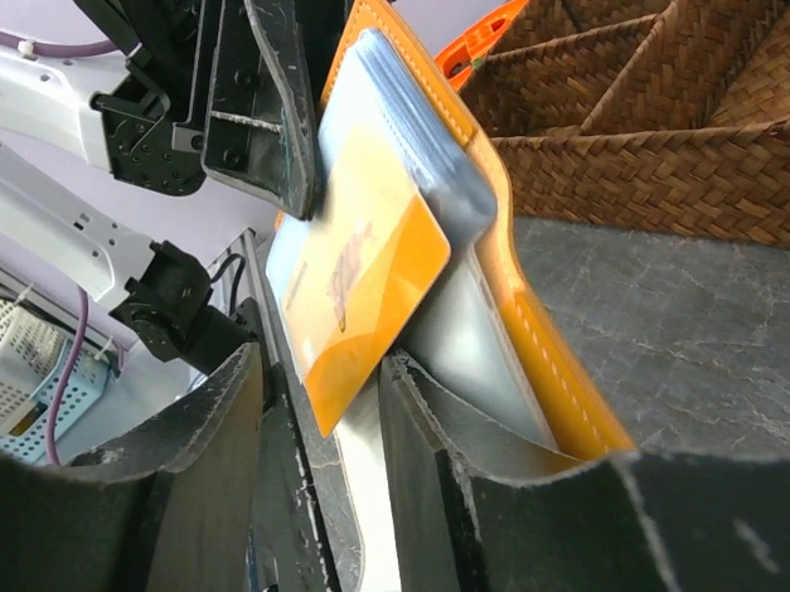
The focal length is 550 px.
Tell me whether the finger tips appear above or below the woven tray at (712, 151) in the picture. In the picture, the finger tips are below the woven tray at (712, 151).
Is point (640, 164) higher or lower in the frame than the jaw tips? In the frame, point (640, 164) appears higher than the jaw tips.
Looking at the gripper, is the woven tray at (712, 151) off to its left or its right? Looks like right.
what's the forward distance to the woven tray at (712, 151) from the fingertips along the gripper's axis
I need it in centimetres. It's 11.9 cm.
